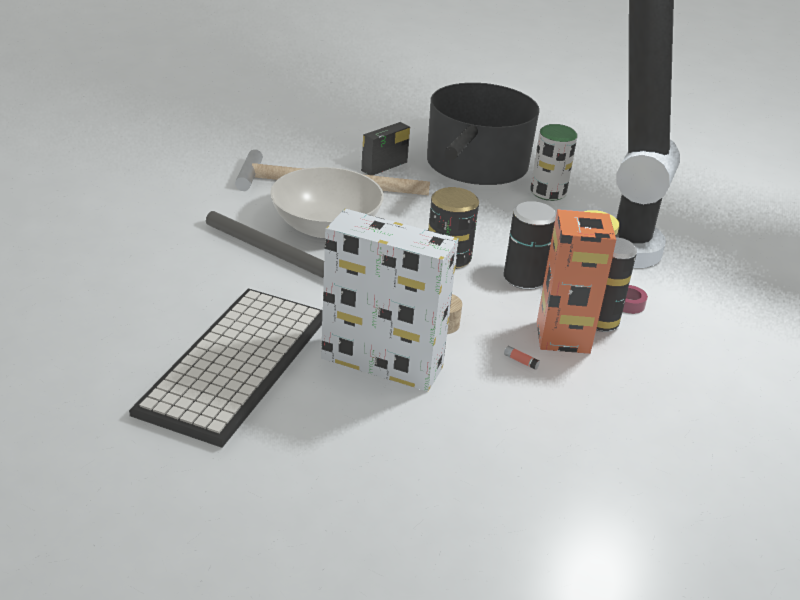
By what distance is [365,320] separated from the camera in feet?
4.236

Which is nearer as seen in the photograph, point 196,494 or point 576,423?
point 196,494

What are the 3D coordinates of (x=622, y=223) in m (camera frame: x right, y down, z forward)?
(0.356, -0.123, 1.598)

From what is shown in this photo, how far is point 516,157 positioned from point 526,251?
35.6cm

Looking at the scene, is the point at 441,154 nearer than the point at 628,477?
No

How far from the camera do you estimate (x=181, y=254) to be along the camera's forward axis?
154.5 cm

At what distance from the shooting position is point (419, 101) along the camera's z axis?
209.5 cm

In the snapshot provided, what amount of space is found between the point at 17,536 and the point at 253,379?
13.54 inches

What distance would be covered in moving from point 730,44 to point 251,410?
5.960 ft

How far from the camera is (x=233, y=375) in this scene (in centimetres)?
129.0

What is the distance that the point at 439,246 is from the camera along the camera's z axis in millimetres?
1223

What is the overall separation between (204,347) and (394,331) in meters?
0.259

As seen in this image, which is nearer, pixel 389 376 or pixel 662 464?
pixel 662 464

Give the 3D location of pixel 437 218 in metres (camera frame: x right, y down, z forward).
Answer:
(0.057, -0.124, 1.522)

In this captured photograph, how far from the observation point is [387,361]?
131.3 centimetres

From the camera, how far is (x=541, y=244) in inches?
58.46

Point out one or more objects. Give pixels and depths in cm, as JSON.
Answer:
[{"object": "can", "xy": [529, 244], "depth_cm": 148.4}, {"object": "box", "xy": [387, 298], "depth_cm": 125.9}]

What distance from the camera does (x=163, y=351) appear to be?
1.345m
